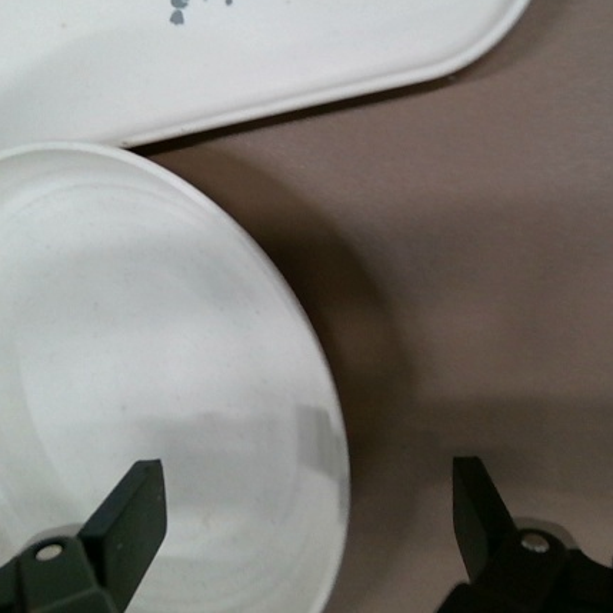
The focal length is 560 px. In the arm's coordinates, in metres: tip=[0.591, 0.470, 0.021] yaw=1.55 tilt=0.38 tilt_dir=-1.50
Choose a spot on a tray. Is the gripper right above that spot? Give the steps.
Tray: pixel (170, 56)
Where the gripper would land: (322, 458)
Error right in the image ≈ -0.050 m
Error up in the image ≈ 0.126 m
Image right, in the arm's axes = (cos(yaw), sin(yaw)) = (cos(1.55), sin(1.55)) = (0.021, 1.000)
Image up, in the arm's axes = (-sin(yaw), cos(yaw)) = (-1.000, 0.021)
Move = error right · image right + error up · image up = -0.050 · (0.021, 1.000) + 0.126 · (-1.000, 0.021) = (-0.127, -0.047) m
Target = tip + move = (0.591, 0.470) + (-0.127, -0.047) = (0.464, 0.423) m
Length of the move = √((-0.127)² + (-0.047)²) = 0.135 m
Lined up (within 0.02 m)? 0.135 ≥ 0.02, so no
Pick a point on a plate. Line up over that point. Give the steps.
Plate: pixel (99, 356)
Where the gripper would land: (322, 458)
Error right in the image ≈ -0.095 m
Error up in the image ≈ 0.021 m
Image right, in the arm's axes = (cos(yaw), sin(yaw)) = (cos(1.55), sin(1.55)) = (0.021, 1.000)
Image up, in the arm's axes = (-sin(yaw), cos(yaw)) = (-1.000, 0.021)
Move = error right · image right + error up · image up = -0.095 · (0.021, 1.000) + 0.021 · (-1.000, 0.021) = (-0.023, -0.095) m
Target = tip + move = (0.591, 0.470) + (-0.023, -0.095) = (0.568, 0.375) m
Length of the move = √((-0.023)² + (-0.095)²) = 0.098 m
Already lined up (within 0.02 m)? 0.098 ≥ 0.02, so no
